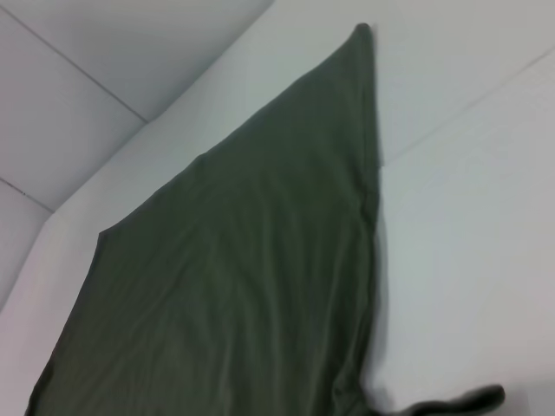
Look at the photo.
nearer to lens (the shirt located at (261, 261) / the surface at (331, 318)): surface at (331, 318)
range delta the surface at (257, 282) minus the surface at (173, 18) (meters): -0.50
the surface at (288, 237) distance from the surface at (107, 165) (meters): 0.80
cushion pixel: not in the image
